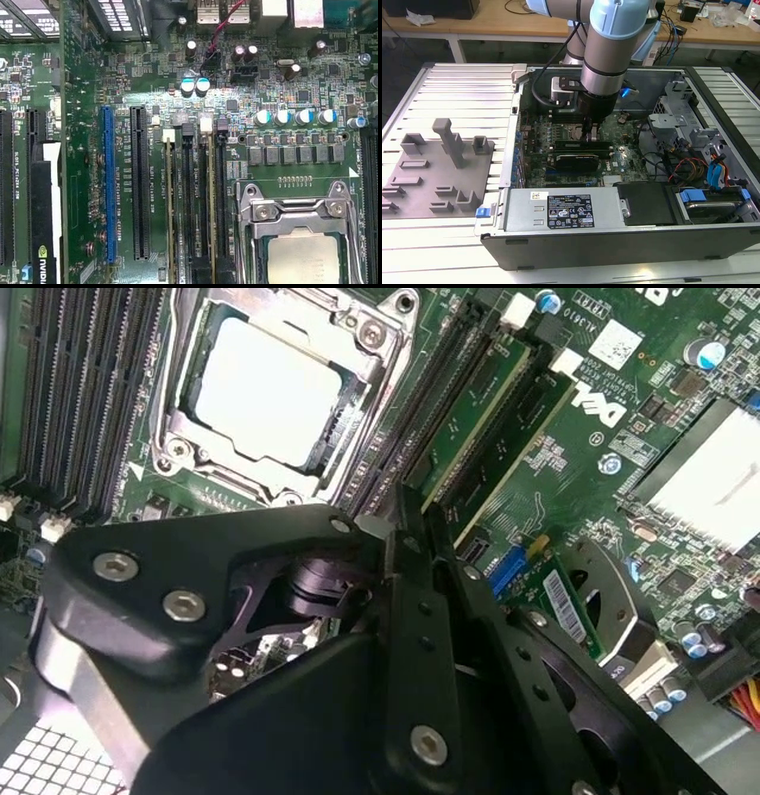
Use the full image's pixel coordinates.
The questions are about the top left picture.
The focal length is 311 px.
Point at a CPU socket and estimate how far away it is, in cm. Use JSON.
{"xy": [304, 261], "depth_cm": 18.4}
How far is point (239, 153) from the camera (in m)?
0.192
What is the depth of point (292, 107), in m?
0.194
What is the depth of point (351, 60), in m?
0.199
